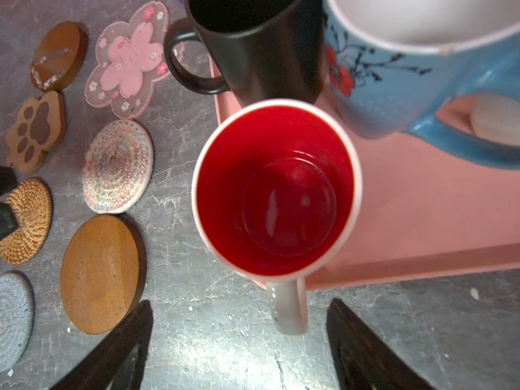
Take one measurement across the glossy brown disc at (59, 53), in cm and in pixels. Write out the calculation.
Real size ≈ 10.9 cm
Endpoints: (41, 91), (76, 22)
Apparent size = √((76 − 41)² + (91 − 22)²) = 77 px
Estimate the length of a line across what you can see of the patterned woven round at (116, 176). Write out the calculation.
Real size ≈ 10.5 cm
Endpoints: (115, 214), (120, 119)
Apparent size = √((120 − 115)² + (214 − 119)²) = 95 px
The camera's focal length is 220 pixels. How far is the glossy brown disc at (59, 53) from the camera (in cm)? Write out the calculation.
Depth = focal length × real size ÷ apparent size = 220 × 10.9 ÷ 77 = 31.1 cm
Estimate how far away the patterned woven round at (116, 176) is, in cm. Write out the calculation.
Depth = focal length × real size ÷ apparent size = 220 × 10.5 ÷ 95 = 24.3 cm
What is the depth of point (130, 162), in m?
0.25
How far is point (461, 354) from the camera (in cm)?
13.4
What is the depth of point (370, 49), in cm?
8.3
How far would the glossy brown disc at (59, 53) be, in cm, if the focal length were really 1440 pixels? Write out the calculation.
Depth = focal length × real size ÷ apparent size = 1440 × 10.9 ÷ 77 = 203.8 cm
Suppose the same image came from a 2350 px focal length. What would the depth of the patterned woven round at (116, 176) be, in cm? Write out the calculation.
Depth = focal length × real size ÷ apparent size = 2350 × 10.5 ÷ 95 = 259.7 cm
